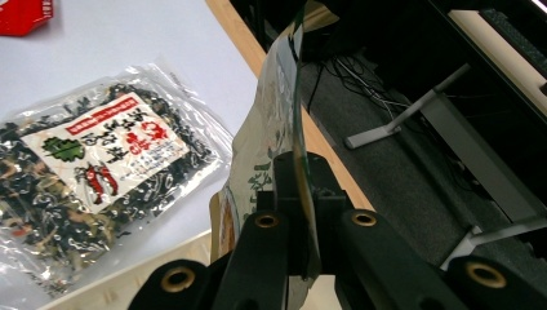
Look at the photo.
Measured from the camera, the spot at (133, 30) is 41 centimeters away.
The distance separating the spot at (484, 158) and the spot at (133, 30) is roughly 163 centimeters.
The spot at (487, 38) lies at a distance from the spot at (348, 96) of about 87 centimeters.
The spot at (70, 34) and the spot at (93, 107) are 14 centimeters apart.
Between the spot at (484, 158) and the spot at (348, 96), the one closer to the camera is the spot at (484, 158).
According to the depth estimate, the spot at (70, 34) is 36 centimeters from the camera.
